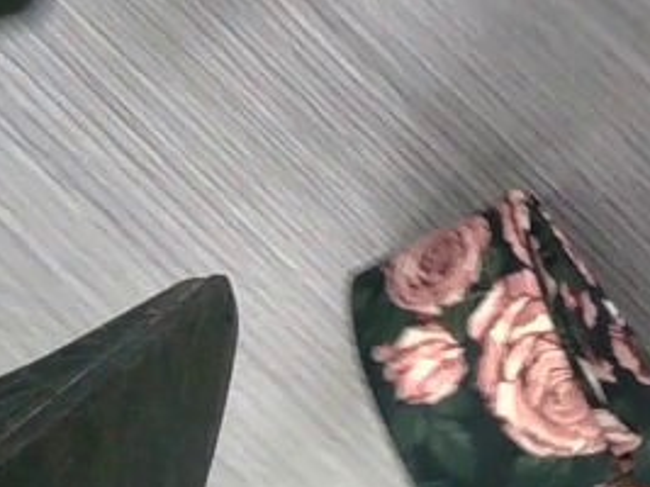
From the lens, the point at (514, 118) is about 211 mm away.
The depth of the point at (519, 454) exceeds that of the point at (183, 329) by 42 mm.
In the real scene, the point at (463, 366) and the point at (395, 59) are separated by 70 mm, point to point.
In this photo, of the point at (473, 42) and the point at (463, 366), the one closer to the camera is the point at (463, 366).
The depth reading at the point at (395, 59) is 217 mm.
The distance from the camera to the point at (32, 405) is 105 mm.
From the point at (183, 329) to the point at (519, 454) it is 71 mm.
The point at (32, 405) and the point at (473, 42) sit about 133 mm from each other.
